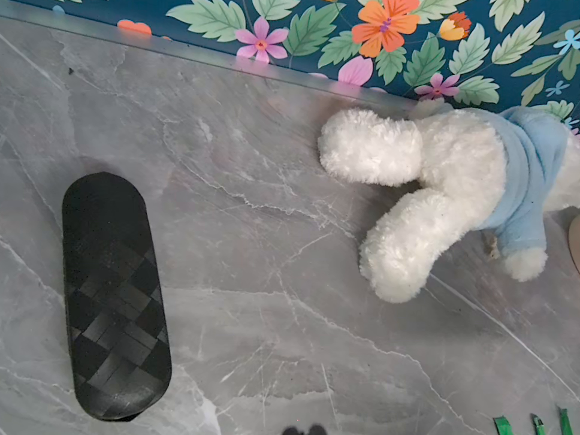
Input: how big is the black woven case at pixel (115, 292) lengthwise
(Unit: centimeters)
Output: I make the black woven case at pixel (115, 292) about 16.5cm.
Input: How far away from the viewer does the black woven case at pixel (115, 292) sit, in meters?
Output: 0.273m from the camera.
